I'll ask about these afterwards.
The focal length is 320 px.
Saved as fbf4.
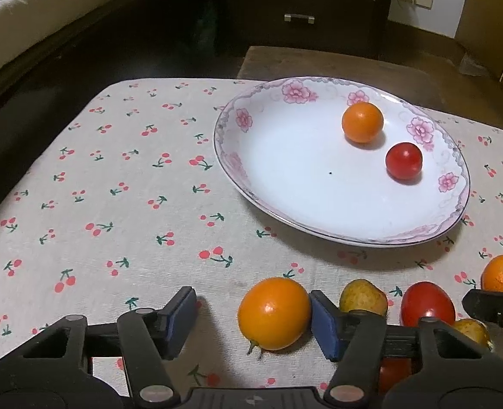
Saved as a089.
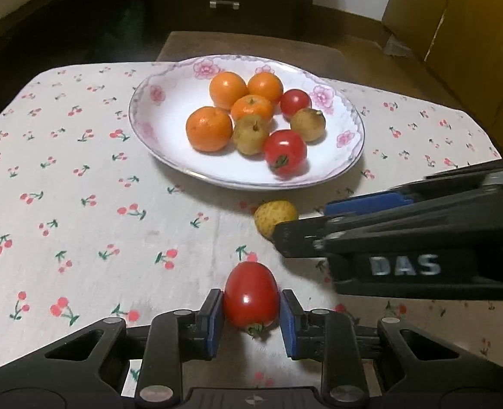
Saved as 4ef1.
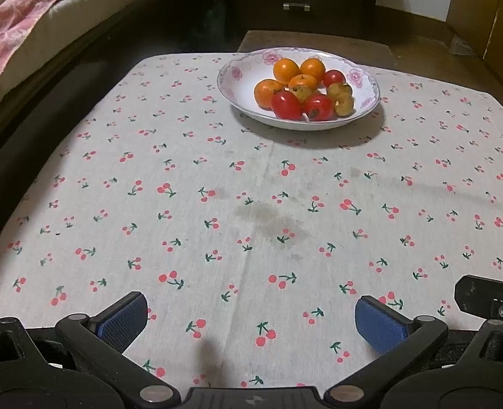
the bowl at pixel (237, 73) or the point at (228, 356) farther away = bowl at pixel (237, 73)
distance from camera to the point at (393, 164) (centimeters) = 29.6
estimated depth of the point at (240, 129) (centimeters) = 33.6
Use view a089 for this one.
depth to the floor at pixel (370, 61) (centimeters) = 115.5
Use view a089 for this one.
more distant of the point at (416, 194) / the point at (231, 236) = point at (231, 236)
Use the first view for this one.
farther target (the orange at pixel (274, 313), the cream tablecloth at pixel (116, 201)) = cream tablecloth
